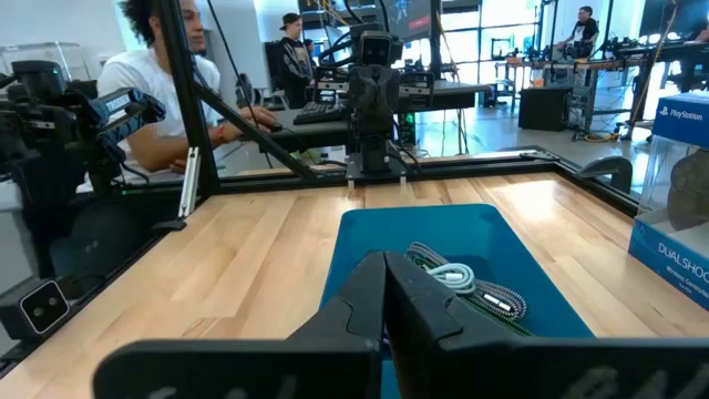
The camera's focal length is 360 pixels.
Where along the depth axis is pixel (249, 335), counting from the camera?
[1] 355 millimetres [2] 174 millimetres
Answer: [1] 355 millimetres
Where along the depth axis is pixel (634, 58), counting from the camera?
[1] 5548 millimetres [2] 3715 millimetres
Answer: [2] 3715 millimetres
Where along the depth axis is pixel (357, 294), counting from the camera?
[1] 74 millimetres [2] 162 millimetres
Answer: [1] 74 millimetres
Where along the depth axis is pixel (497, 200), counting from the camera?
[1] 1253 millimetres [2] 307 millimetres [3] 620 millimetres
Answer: [3] 620 millimetres
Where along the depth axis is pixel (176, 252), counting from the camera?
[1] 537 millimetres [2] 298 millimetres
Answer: [1] 537 millimetres
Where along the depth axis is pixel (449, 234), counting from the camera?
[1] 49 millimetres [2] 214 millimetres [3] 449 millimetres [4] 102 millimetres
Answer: [3] 449 millimetres
